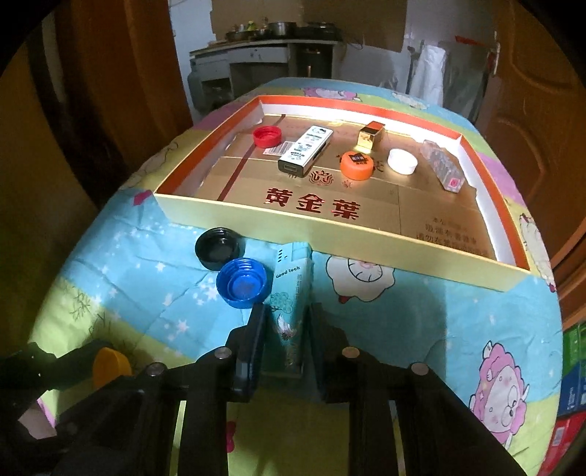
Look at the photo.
Q1. How far does the camera sit from the spot at (390, 143)?
A1. ~23.2 cm

Q2. Report the point-to-point distance between the tray at (330, 234) and the teal box at (291, 293).
A2. ~4.0 cm

Q3. Work out how far the tray at (330, 234) is from the camera's viewpoint.
A3. ~13.0 cm

Q4. Which has the larger depth value, the spot at (206, 74) or the teal box at (291, 293)?
A4. The spot at (206, 74)

Q5. Which is further off, the spot at (358, 280) or the spot at (148, 189)?
A5. The spot at (148, 189)

Q6. Who is nearer to the camera, the spot at (338, 265) or the spot at (173, 117)?
A6. The spot at (338, 265)

